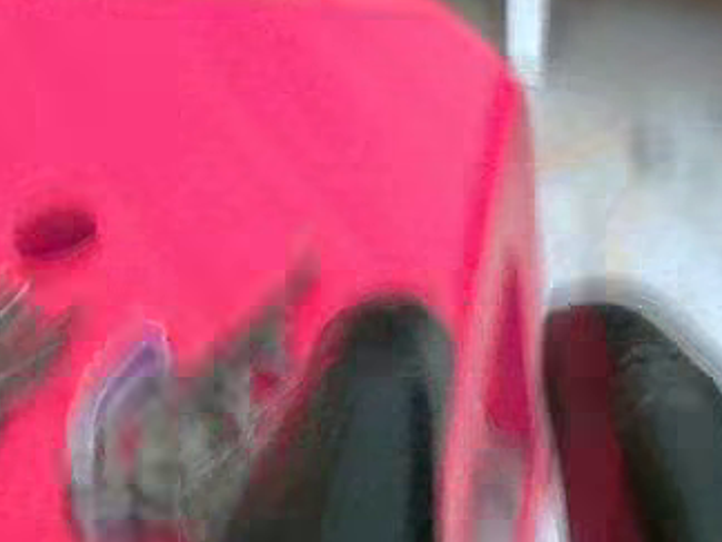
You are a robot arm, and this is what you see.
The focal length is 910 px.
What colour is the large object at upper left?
Bright pink
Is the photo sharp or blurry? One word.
Blurry
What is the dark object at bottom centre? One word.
Gripper
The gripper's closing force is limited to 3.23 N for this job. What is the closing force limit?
The closing force limit is 3.23 N.
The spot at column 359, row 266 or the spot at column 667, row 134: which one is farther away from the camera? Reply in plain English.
It's the spot at column 667, row 134.
